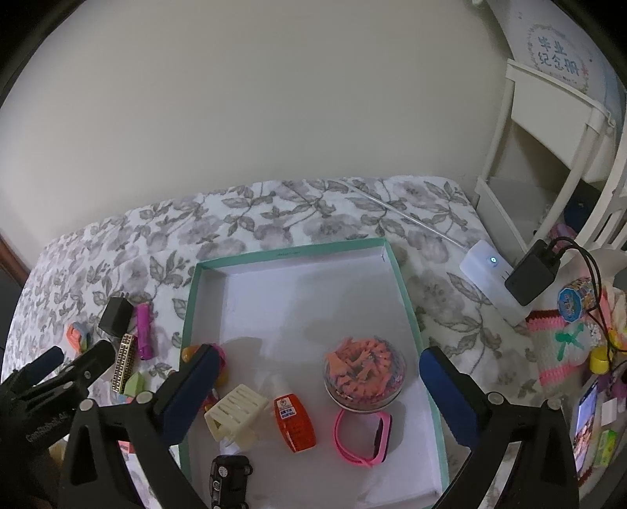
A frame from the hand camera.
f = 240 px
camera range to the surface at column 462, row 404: 0.066 m
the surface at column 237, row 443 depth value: 0.172 m
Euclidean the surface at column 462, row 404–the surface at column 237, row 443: 0.195 m
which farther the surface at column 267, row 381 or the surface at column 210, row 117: The surface at column 210, row 117
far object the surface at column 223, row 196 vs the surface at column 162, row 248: The surface at column 223, row 196
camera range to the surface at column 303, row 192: 0.369 m
